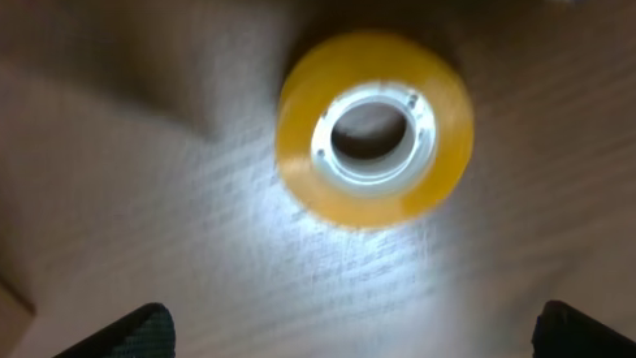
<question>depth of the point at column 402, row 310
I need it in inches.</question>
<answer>6.7 inches</answer>
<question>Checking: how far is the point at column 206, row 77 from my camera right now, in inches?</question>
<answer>4.9 inches</answer>
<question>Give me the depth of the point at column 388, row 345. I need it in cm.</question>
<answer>17.9 centimetres</answer>
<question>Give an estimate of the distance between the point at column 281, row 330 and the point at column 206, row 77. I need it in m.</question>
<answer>0.103 metres</answer>
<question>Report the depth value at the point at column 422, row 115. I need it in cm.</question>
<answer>11.4 centimetres</answer>
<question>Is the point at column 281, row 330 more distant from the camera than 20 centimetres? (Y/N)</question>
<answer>N</answer>
